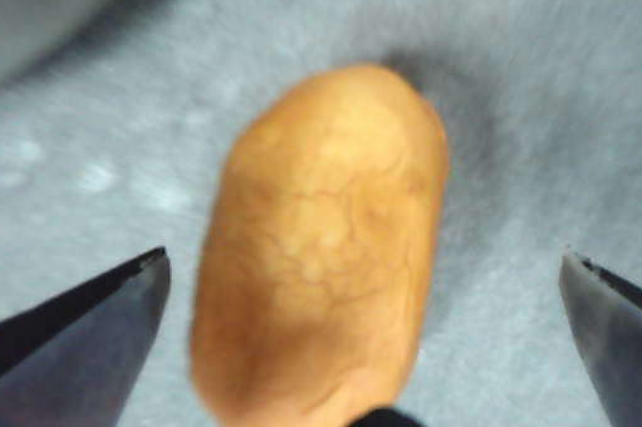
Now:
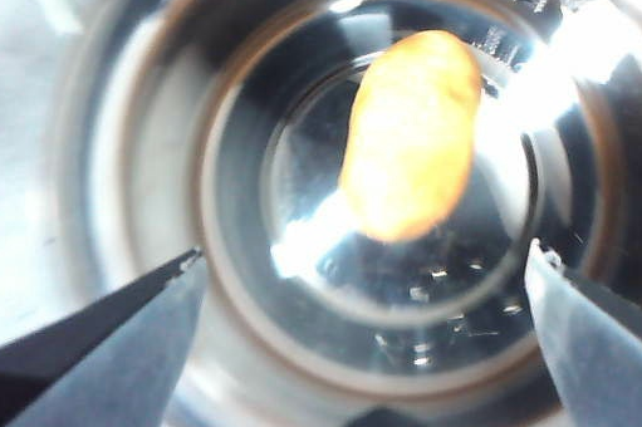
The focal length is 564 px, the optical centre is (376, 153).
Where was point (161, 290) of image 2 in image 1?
on the gripper
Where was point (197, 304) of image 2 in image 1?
on the gripper
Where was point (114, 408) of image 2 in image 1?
on the gripper
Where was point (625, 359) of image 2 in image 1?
on the gripper
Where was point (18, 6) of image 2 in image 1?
out of view
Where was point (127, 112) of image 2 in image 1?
out of view
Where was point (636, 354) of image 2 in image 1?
on the gripper
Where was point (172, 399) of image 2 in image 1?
on the gripper
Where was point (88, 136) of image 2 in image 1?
out of view
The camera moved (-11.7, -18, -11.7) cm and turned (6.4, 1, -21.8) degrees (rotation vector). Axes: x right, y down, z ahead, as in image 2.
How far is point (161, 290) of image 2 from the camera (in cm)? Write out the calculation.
Match in image 1: it moves with the camera, so can't triangulate
Depth ≈ 9.8 cm
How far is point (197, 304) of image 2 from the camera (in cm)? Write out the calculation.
Match in image 1: it moves with the camera, so can't triangulate
Depth ≈ 11.1 cm
